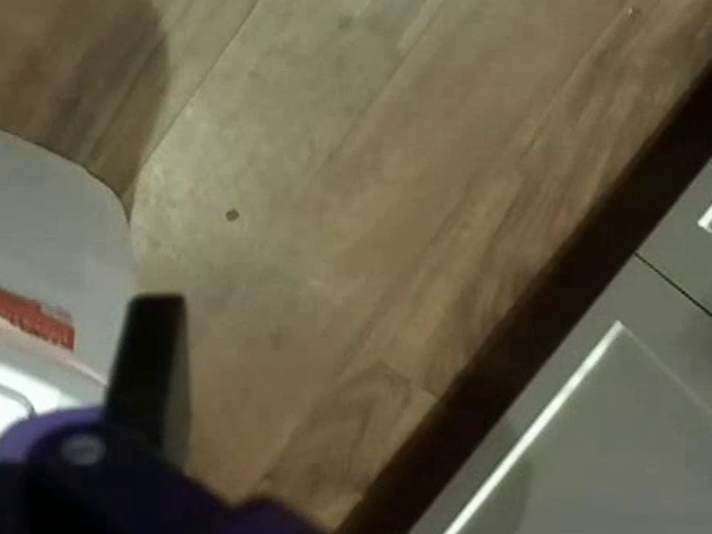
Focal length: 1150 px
Q1. Not the pixel distance, the real one: how far is the spot at pixel (404, 25) from the spot at pixel (311, 8)? Answer in cm.
A1. 9.4

Q2. What's the distance to the spot at pixel (673, 318) from the camera position? Answer in cm.
A2. 101.8

Q3. How far is the spot at pixel (673, 318) away from the spot at pixel (566, 33)? Answer in cm.
A3. 32.6

Q4. Looking at this photo, what's the depth of the spot at pixel (311, 8)? Answer in cm.
A4. 111.8

Q5. What's the camera depth reading for the spot at pixel (566, 33)? Answer in cm.
A5. 117.3

Q6. Not the pixel distance, the real one: how far is the spot at pixel (139, 126) from the spot at pixel (381, 445)? Answer in cm.
A6. 44.2

Q7. Estimate how far from the lens the spot at pixel (264, 410) is. Answer in cm.
A7. 124.3

